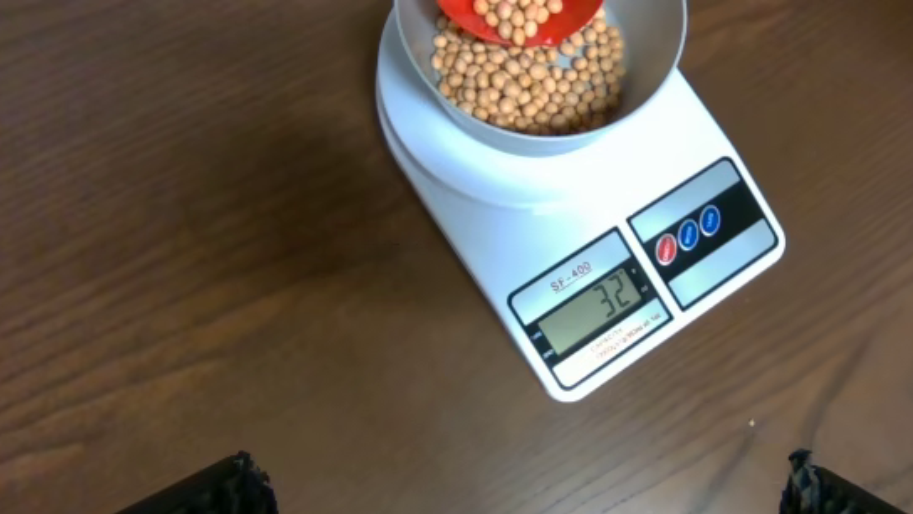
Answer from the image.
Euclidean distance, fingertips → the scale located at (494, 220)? 18.7 centimetres
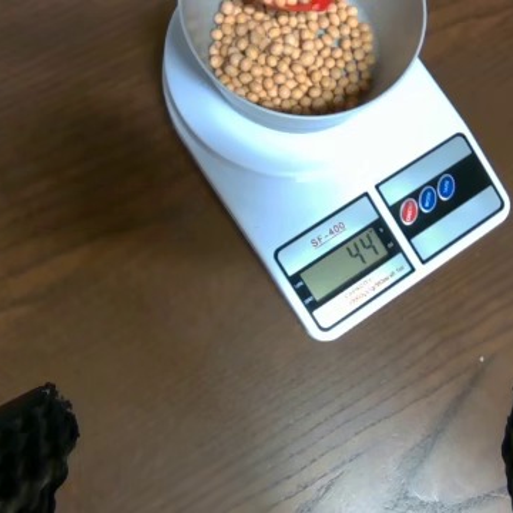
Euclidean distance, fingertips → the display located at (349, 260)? 18.1 centimetres
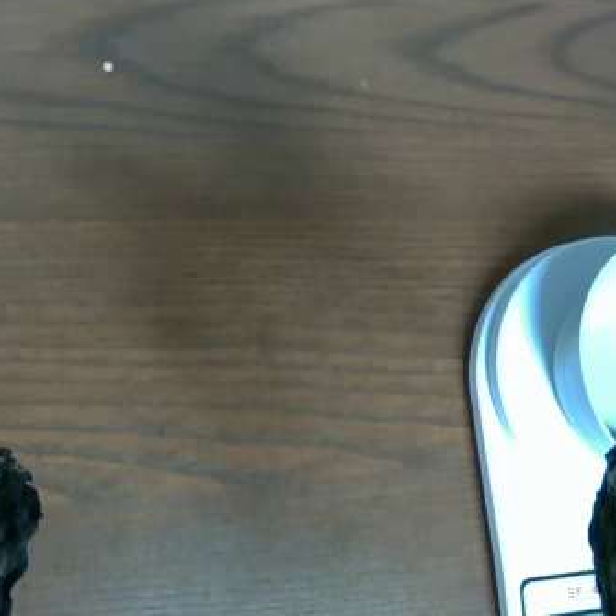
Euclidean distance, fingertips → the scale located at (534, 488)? 22.1 centimetres
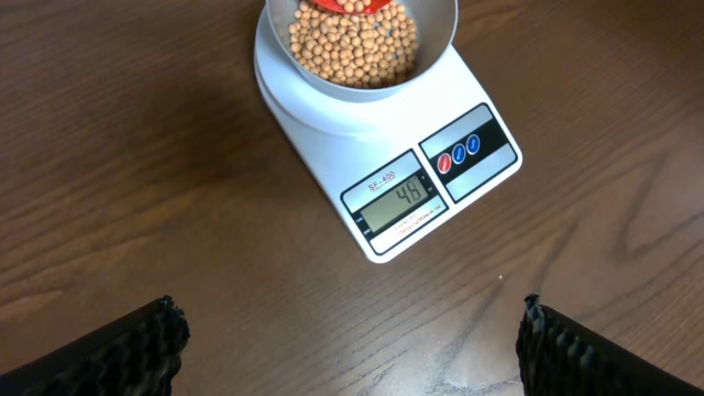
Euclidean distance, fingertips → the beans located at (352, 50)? 20.4 centimetres
